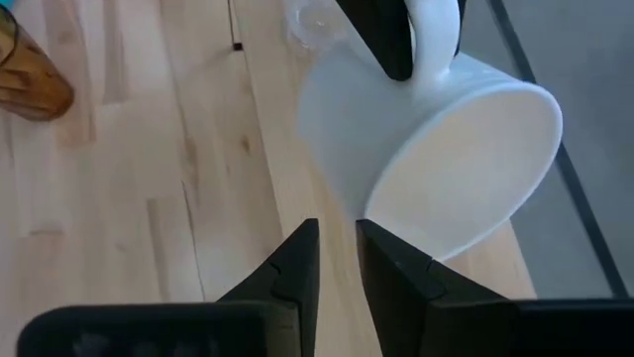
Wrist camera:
The cup @ column 36, row 90 doesn't move, so does the white mug @ column 432, row 145 have to travel farther from the camera or closer to the camera to get to it? farther
In the camera image, which side of the white mug @ column 432, row 145 is the hand on: right or left? left
Along the horizontal axis of the image, is the cup @ column 36, row 90 left or right of the white mug @ column 432, row 145? left
vertically in the picture, does the cup @ column 36, row 90 go down or up to reach the white mug @ column 432, row 145? down
